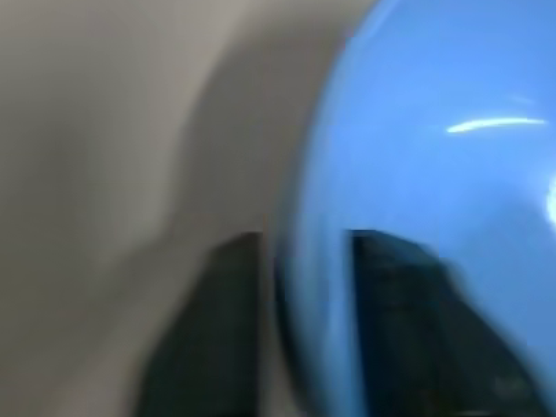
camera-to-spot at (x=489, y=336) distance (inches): 2.7
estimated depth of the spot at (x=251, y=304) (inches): 2.7
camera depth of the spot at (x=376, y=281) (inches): 3.0
